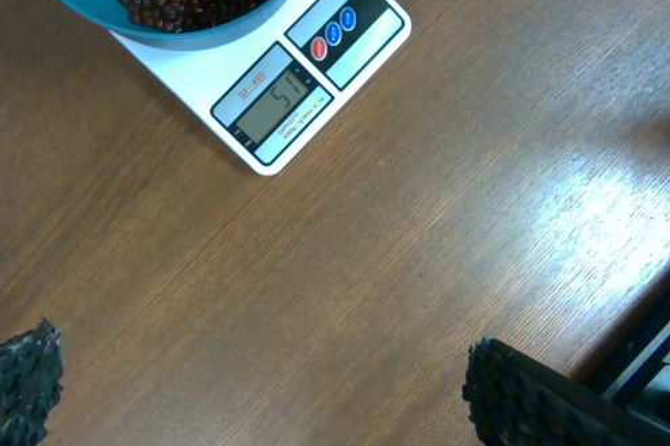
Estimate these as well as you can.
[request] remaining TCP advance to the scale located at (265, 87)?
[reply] approx. 23.3cm
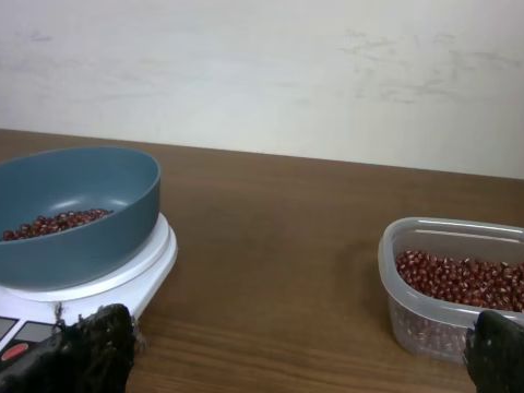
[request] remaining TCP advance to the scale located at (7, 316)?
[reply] approx. 13.8cm
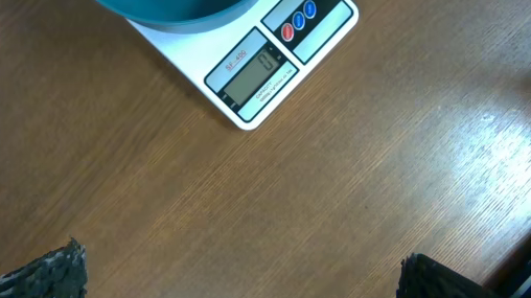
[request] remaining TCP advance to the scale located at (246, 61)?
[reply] approx. 23.2cm
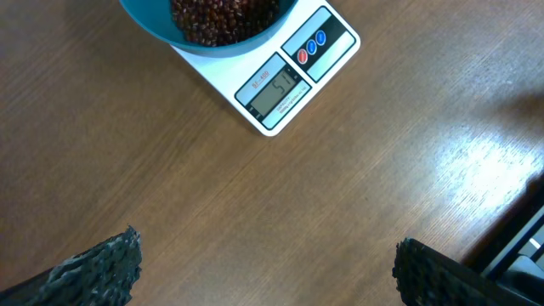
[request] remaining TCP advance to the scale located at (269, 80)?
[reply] approx. 23.3cm
